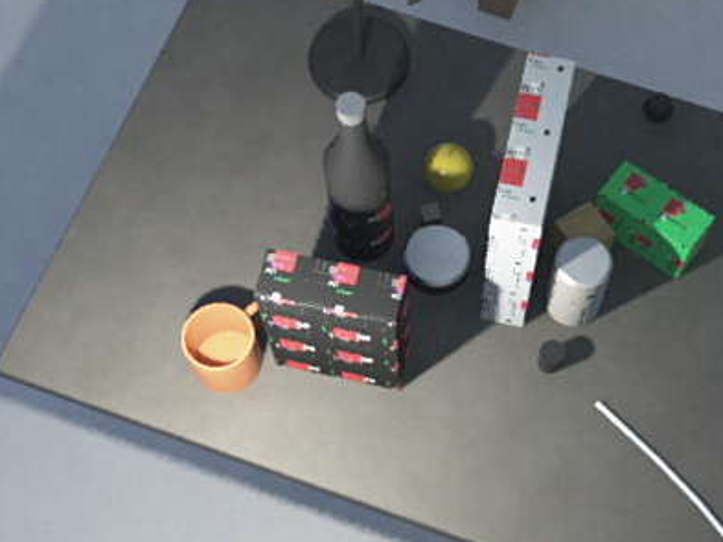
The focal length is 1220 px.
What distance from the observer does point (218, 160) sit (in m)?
1.615

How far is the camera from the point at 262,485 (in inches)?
86.52

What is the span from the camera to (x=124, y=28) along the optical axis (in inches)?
103.67

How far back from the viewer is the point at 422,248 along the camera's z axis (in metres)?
1.508

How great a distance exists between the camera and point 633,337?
4.864 ft

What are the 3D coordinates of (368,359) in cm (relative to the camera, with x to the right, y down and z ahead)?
(0.8, 10.1, 139.3)

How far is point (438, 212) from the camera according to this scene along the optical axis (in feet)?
5.059

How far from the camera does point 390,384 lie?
1.456 meters

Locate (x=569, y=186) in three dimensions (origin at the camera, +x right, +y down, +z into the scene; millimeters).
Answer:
(268, -109, 1575)

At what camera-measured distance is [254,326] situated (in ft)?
4.880

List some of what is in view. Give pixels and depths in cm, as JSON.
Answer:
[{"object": "box", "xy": [525, 188], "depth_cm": 127.3}, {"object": "can", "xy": [436, 259], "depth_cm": 150.1}, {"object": "bottle", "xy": [359, 184], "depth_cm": 137.0}]
